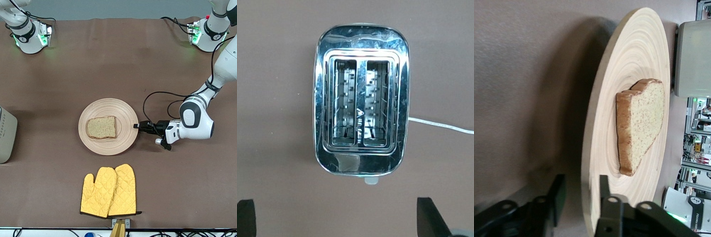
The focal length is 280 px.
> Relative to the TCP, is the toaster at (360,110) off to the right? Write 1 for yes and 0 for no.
1
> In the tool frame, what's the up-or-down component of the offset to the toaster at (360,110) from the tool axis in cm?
Up by 1.6 cm.
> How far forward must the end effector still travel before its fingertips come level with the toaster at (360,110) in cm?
Roughly 28.5 cm.
